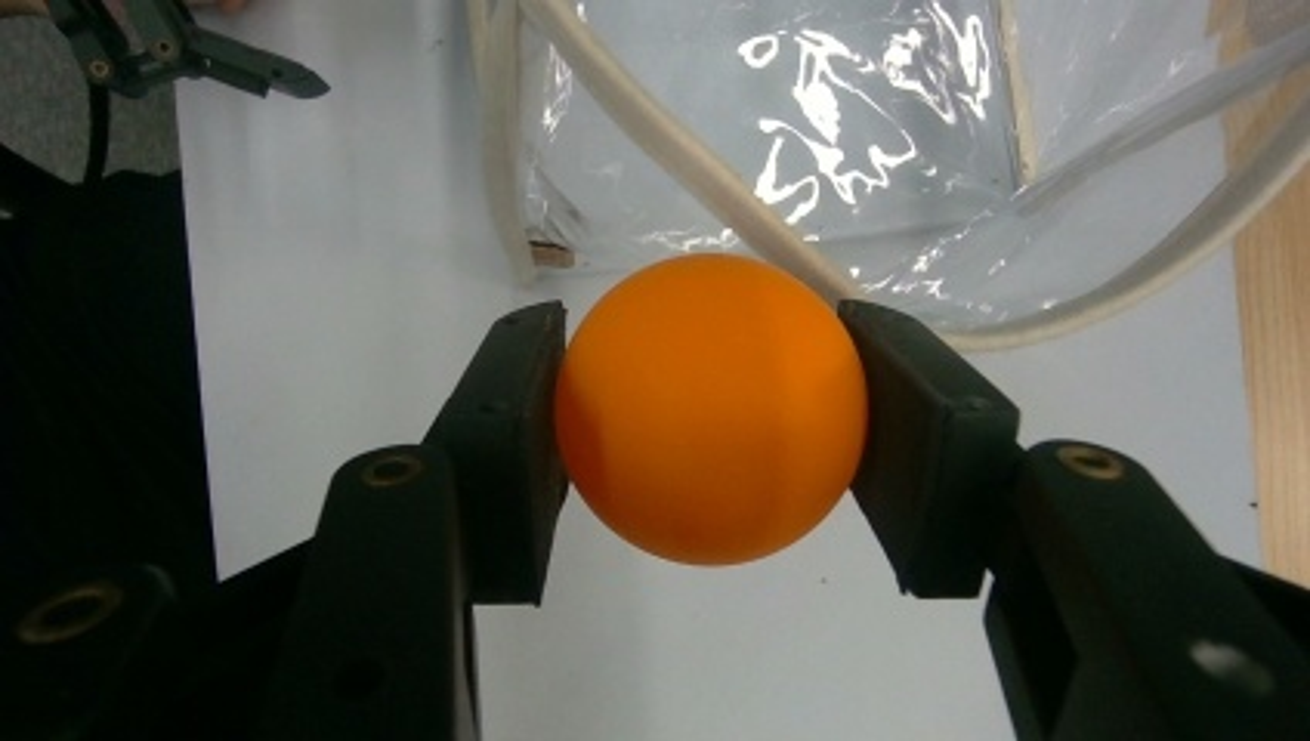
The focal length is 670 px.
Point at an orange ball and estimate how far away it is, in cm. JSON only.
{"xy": [712, 406], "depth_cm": 8.4}
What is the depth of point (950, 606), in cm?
31.7
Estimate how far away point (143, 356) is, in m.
0.428
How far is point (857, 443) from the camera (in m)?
0.091
